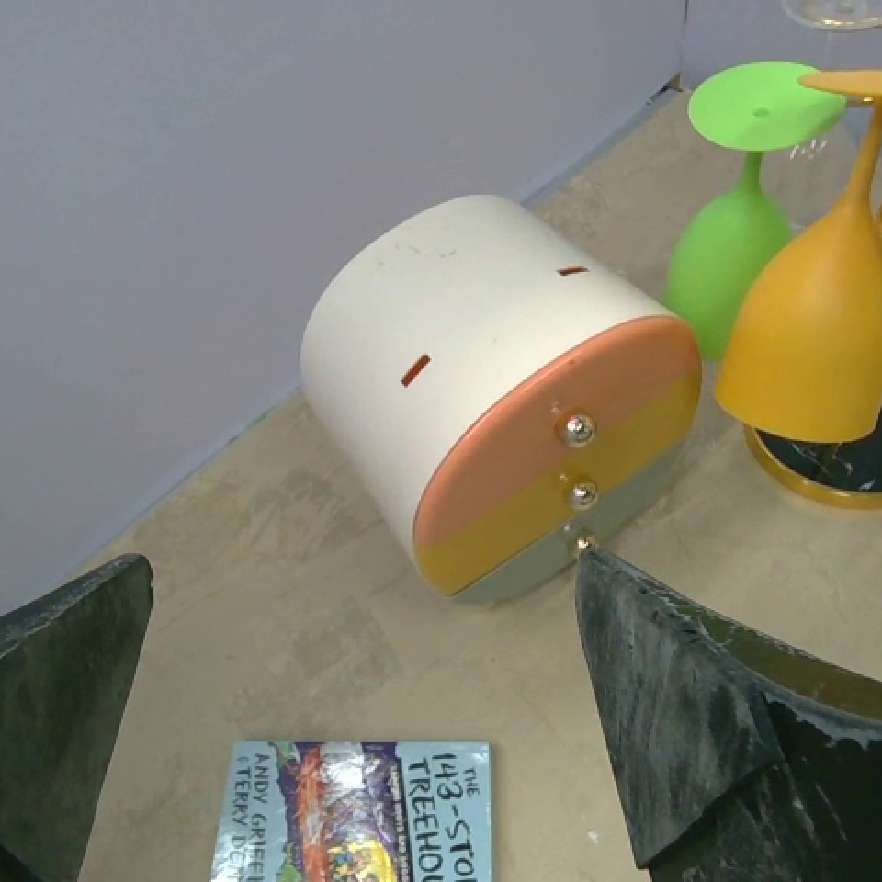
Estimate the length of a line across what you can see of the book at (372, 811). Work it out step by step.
Physical size ≈ 19.5 cm
Opposite edges: (223, 811), (489, 811)
Size in the image = 489 - 223 = 266 px
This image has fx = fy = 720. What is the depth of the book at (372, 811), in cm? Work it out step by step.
Depth = focal length · physical size / size in the image = 720 · 19.5 / 266 = 52.8 cm
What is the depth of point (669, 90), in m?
0.898
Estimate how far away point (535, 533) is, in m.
0.488
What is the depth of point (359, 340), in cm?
45.5
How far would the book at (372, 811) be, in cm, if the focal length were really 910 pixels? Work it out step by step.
Depth = focal length · physical size / size in the image = 910 · 19.5 / 266 = 66.7 cm
